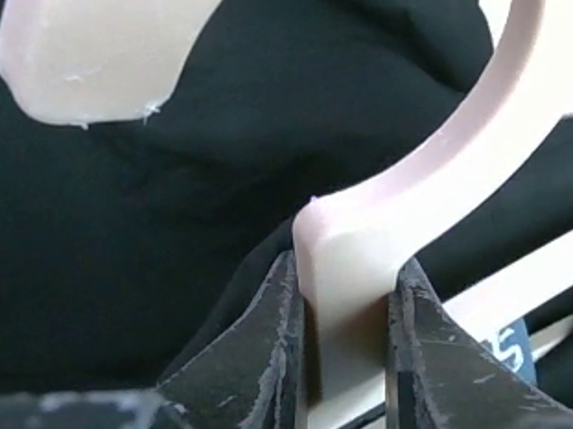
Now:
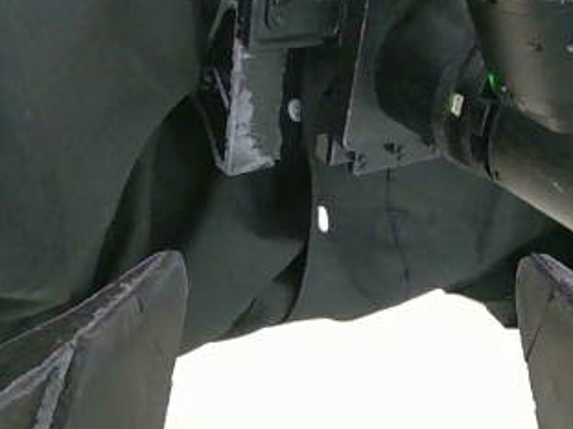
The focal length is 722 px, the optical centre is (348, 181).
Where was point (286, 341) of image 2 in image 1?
hidden
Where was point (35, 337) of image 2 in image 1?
on the gripper
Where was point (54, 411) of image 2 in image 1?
on the gripper
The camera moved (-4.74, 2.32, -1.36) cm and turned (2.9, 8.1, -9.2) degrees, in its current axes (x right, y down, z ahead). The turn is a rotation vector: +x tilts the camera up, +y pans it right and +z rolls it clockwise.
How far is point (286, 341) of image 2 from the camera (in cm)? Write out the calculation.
Match in image 1: hidden, so can't triangulate
Depth by eye ≈ 34.6 cm
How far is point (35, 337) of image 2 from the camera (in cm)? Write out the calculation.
Match in image 1: it moves with the camera, so can't triangulate
Depth by eye ≈ 10.1 cm
